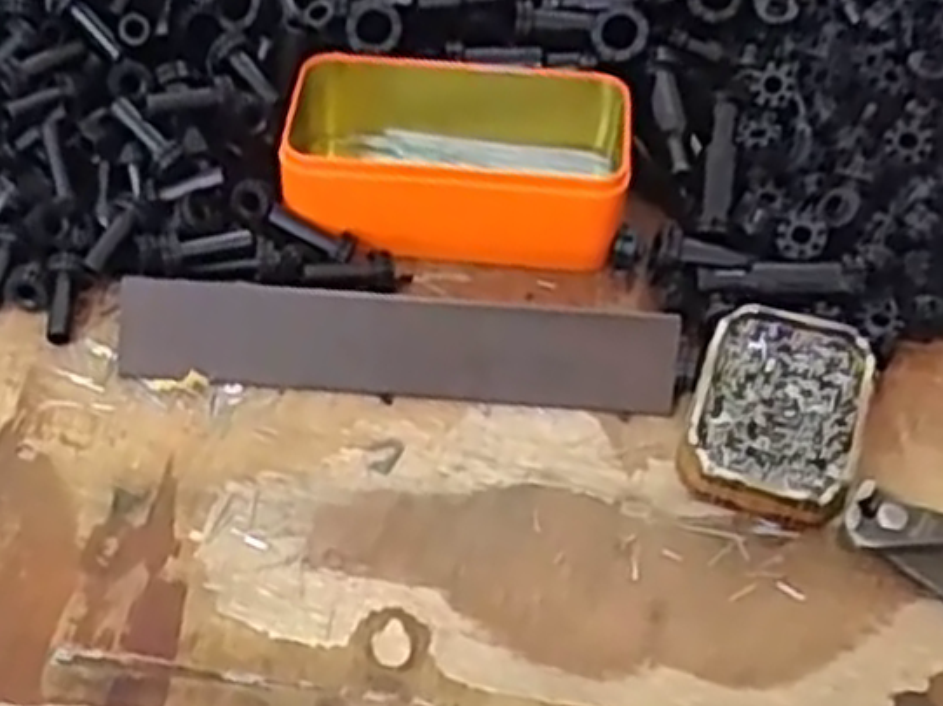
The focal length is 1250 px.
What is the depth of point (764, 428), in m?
0.464
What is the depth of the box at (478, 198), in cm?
54.8
